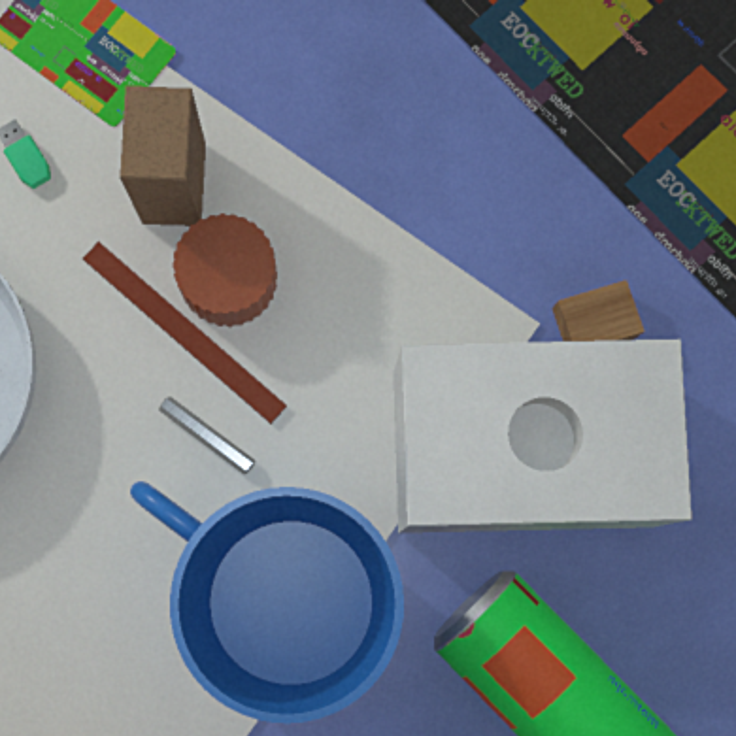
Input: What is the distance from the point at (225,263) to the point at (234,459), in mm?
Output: 96
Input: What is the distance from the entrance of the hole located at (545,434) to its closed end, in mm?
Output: 19
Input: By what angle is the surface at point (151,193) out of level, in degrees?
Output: 90
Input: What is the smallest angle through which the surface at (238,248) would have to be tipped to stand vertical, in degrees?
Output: 90
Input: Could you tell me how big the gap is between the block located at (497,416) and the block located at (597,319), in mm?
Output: 5
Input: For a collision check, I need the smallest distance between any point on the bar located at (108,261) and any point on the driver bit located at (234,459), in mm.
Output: 19
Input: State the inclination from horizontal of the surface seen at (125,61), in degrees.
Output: 0
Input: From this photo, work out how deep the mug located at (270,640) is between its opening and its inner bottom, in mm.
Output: 74
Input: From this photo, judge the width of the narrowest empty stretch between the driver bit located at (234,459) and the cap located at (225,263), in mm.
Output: 42
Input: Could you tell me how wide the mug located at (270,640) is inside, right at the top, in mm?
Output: 92
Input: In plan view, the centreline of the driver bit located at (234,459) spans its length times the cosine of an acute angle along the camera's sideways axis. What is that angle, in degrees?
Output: 37
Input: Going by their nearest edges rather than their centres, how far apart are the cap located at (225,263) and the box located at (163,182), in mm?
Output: 6
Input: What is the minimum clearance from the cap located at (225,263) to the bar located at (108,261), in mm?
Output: 4
